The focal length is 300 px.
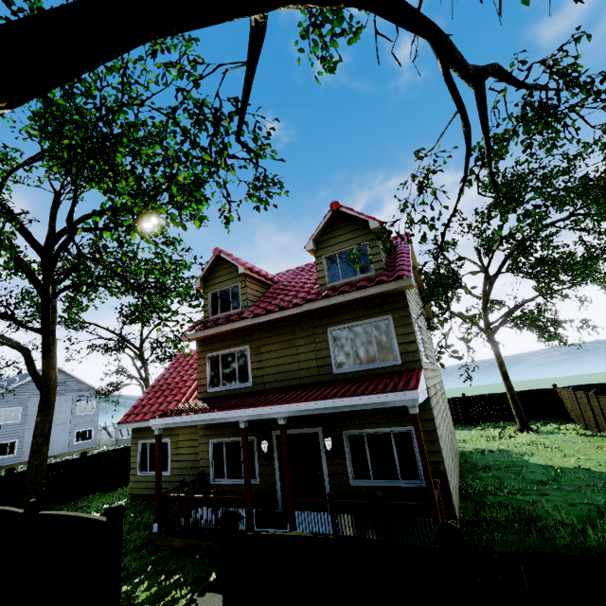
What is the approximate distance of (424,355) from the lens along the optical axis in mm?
9812

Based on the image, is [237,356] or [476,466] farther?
[476,466]

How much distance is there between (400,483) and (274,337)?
5.52m

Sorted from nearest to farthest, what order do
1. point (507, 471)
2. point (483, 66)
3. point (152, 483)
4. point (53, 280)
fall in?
point (483, 66)
point (507, 471)
point (152, 483)
point (53, 280)

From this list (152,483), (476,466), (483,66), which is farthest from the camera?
(152,483)

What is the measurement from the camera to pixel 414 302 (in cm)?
1044

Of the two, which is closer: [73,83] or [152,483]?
[73,83]

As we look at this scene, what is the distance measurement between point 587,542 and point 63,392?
42.7 m

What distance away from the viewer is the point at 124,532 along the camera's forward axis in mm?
9289

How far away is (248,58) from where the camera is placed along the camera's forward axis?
12.3 feet

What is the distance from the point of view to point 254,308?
1088cm

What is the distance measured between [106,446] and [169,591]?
38.7 m

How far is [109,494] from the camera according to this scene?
1396 centimetres

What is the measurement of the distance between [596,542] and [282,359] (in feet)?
26.4

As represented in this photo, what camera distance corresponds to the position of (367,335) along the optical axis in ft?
29.3

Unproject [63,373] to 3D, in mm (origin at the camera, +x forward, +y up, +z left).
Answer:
(34000, -7916, 26828)

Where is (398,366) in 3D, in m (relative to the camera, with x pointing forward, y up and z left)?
(8.34, -1.76, -2.62)

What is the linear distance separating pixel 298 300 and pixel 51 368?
11.5 meters

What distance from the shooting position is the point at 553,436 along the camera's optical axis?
48.4 ft

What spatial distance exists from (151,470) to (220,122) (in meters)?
13.6

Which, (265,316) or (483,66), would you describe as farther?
(265,316)

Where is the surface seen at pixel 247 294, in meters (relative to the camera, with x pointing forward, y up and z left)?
(11.25, 0.33, 2.06)

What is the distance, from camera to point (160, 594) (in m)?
6.40
